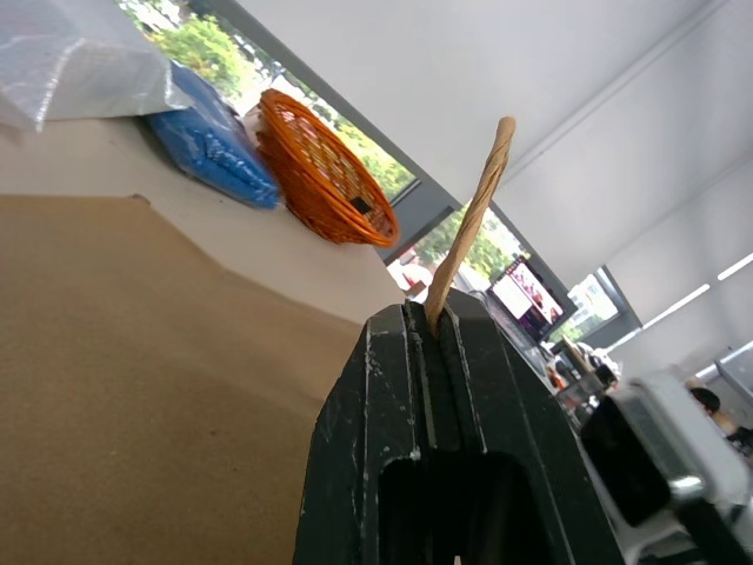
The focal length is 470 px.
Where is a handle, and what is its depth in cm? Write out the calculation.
Location: (495, 165)
Opposite edges: (428, 322), (512, 118)
Size in pixels = sqrt((512 - 428)**2 + (322 - 118)**2) = 221 px
Actual size ~ 4.1 cm
Distance = focal length * actual size / size in pixels = 470 * 4.1 / 221 = 8.7 cm
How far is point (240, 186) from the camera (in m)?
0.452
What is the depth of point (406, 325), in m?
0.077
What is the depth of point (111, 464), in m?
0.144
